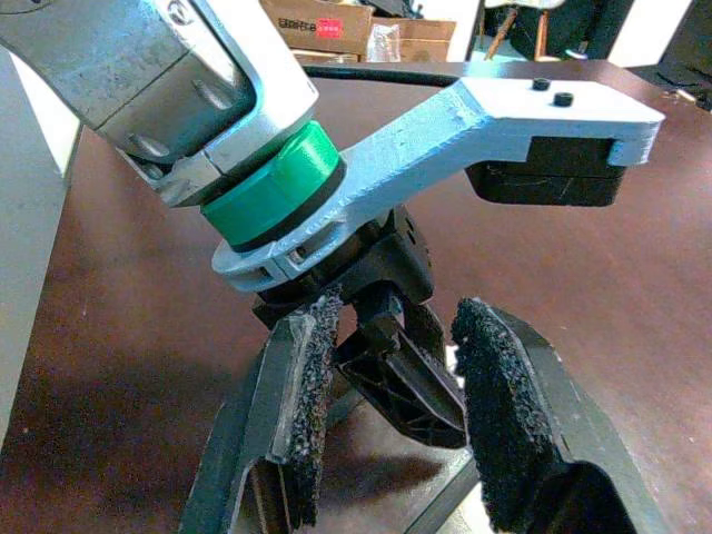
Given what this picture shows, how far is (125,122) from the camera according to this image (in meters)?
0.114

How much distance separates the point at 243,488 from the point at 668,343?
0.913 ft

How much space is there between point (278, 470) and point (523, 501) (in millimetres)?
40

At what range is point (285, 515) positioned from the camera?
72 millimetres

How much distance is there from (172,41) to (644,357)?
271 millimetres

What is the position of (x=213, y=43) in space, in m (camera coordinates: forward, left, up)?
(0.109, 0.035, 0.053)

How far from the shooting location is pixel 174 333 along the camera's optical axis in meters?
0.242

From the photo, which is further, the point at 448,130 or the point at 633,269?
the point at 633,269

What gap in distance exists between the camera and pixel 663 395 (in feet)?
0.757

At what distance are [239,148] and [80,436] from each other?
0.156 m

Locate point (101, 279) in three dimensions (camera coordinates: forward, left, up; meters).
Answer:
(0.268, 0.151, -0.011)

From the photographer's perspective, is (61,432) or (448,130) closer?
(448,130)

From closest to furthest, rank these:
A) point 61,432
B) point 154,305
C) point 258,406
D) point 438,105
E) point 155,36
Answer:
point 258,406
point 155,36
point 438,105
point 61,432
point 154,305

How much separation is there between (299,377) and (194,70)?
0.077m

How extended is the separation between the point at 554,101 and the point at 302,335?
0.293ft

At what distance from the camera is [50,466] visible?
18.4cm

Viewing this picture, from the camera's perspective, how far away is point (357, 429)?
0.649 ft

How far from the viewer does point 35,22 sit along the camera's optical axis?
4.06 inches

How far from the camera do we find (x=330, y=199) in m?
0.129

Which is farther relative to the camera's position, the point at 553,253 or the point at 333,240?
the point at 553,253

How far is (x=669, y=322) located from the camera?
0.273m

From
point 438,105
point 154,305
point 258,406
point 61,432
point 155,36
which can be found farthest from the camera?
point 154,305

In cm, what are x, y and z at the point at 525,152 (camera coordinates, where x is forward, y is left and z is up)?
(11.8, -4.4, 2.8)
